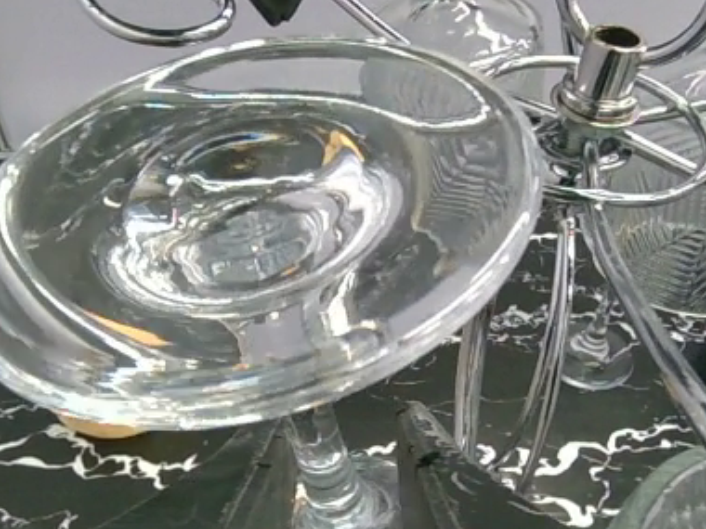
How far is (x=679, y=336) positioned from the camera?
0.57 meters

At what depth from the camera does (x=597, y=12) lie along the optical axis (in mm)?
784

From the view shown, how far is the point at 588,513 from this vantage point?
0.45m

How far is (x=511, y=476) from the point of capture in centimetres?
46.8

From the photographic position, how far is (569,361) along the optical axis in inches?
21.53

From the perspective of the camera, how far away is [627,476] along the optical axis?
471mm

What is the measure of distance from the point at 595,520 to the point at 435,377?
0.15 metres

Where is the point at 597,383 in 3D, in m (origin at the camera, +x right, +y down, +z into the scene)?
(0.182, 0.089, 0.533)

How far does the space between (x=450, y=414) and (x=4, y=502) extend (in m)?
0.30

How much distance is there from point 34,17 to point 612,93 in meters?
0.72

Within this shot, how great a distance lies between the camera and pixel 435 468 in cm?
10.3

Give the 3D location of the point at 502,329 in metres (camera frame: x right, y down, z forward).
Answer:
(0.119, 0.053, 0.575)

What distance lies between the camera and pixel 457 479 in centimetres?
9.8

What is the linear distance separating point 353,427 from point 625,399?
0.20 meters

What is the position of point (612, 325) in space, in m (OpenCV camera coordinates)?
(0.208, 0.050, 0.579)

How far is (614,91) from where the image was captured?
0.16 metres
